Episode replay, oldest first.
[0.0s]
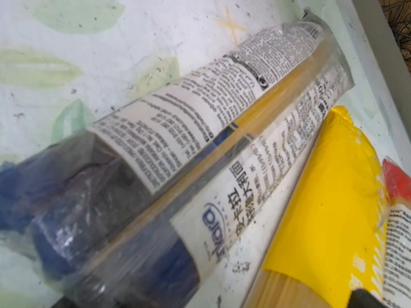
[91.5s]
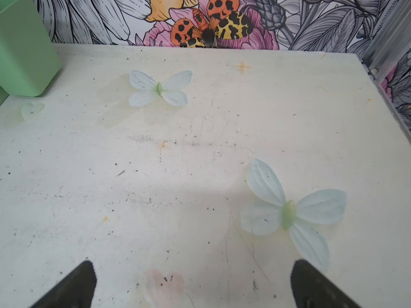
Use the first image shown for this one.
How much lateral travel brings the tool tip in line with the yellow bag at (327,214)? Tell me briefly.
Estimate: 2.6in to the right.
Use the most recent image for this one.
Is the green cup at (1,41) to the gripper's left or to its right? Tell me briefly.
Left!
